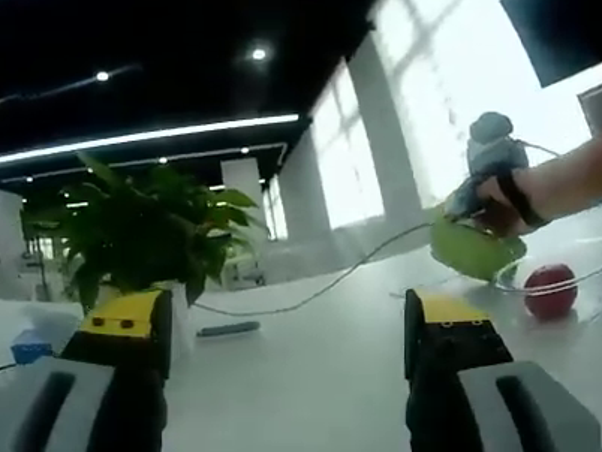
the potted plant at pixel x=147, y=238 depth from viewpoint: 15.0 inches.
the counter at pixel x=297, y=373 depth estimate: 13.9 inches.
range to the green lid at pixel x=475, y=250: 17.2 inches.
greater camera distance (point x=364, y=93, point x=357, y=355): Point x=364, y=93.
dist the green lid at pixel x=475, y=250 to point x=244, y=118: 160.0 inches.
closer to camera (point x=231, y=48 vs point x=238, y=410): Point x=238, y=410.
depth reading for point x=208, y=371: 15.1 inches.
point x=244, y=118 depth value: 160.4 inches.
